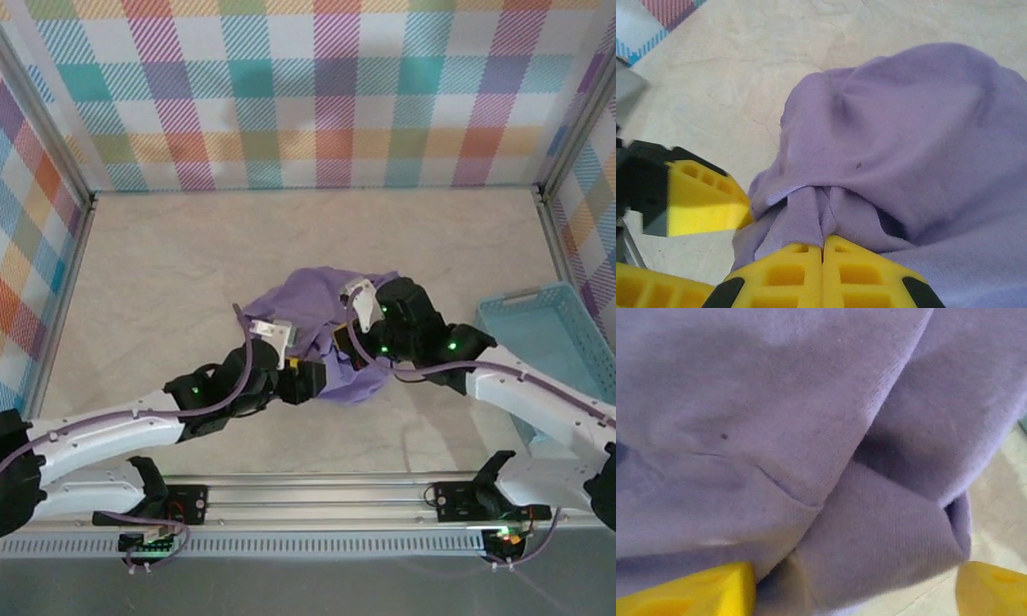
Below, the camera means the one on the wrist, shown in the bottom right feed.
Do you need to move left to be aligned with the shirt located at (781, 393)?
Yes
